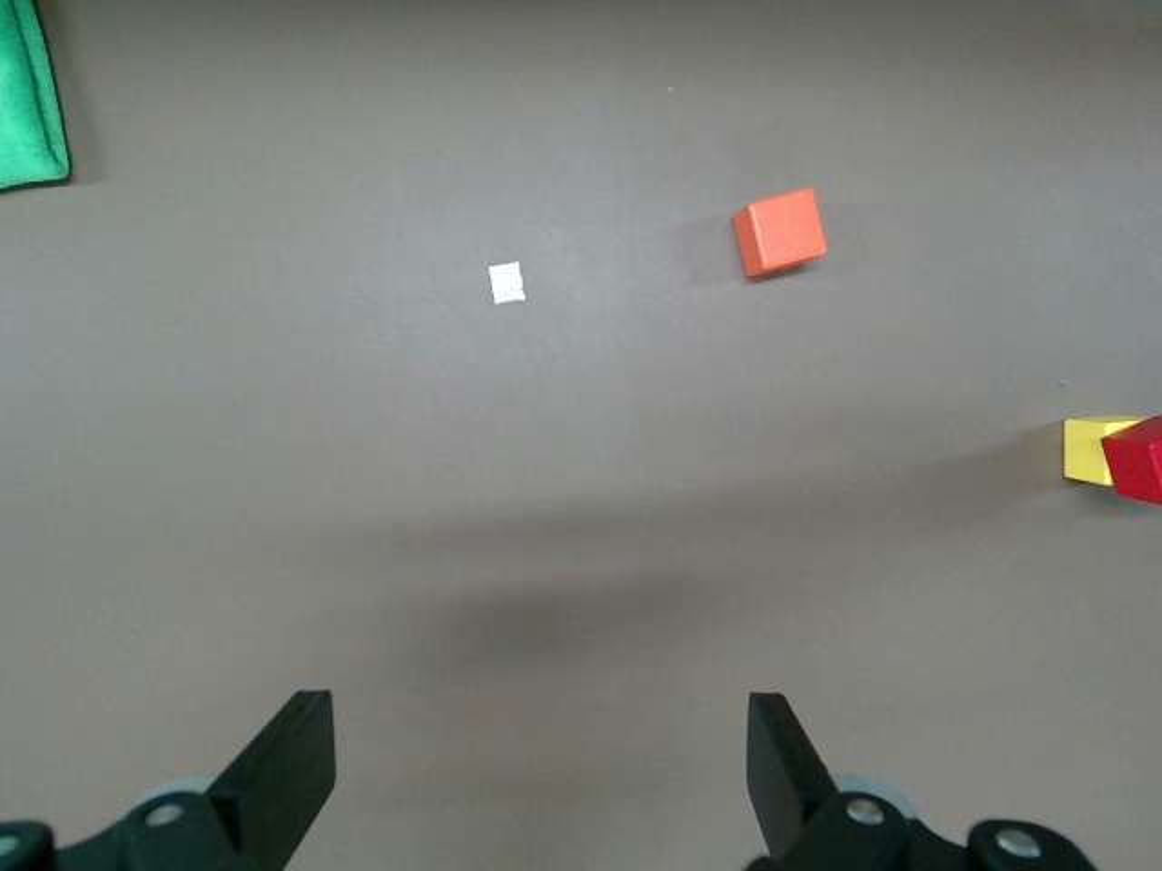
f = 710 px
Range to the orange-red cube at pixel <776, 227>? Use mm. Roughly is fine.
512 mm
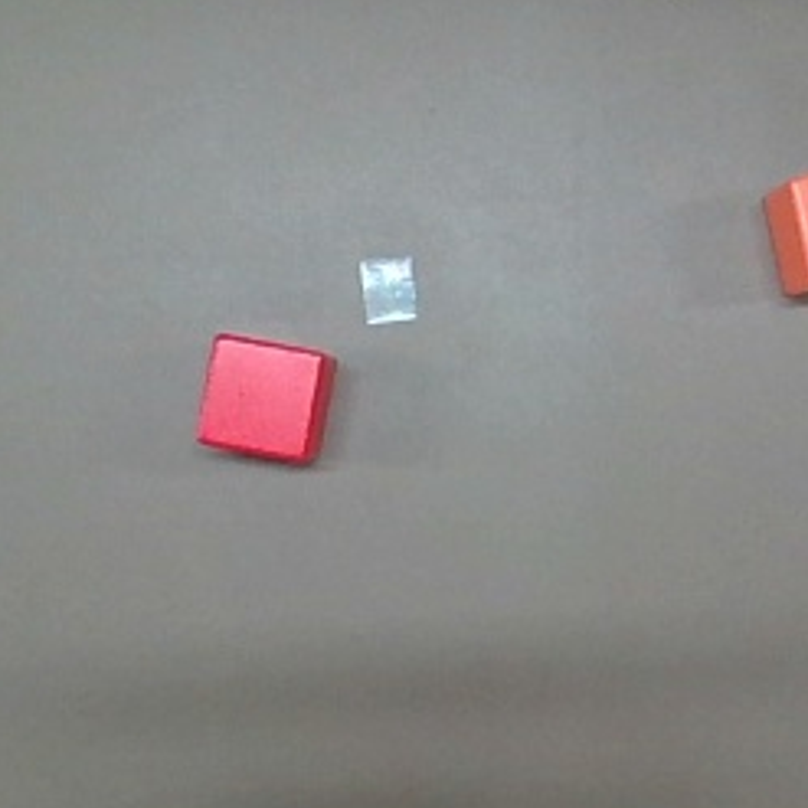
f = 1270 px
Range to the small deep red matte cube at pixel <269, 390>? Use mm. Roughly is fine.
554 mm
